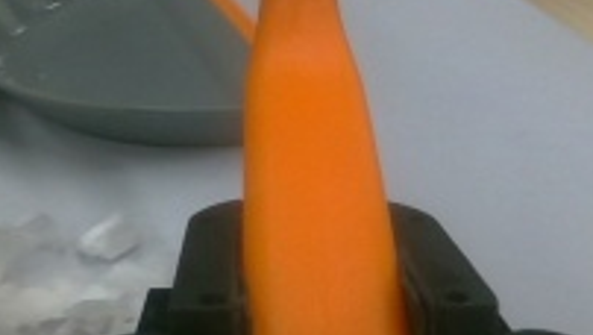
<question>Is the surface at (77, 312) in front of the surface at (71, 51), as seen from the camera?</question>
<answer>yes</answer>
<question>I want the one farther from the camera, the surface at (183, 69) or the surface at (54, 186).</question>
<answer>the surface at (183, 69)</answer>
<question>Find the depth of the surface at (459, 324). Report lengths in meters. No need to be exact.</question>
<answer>0.07 m</answer>
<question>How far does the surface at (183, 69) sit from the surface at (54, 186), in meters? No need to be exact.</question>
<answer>0.09 m</answer>
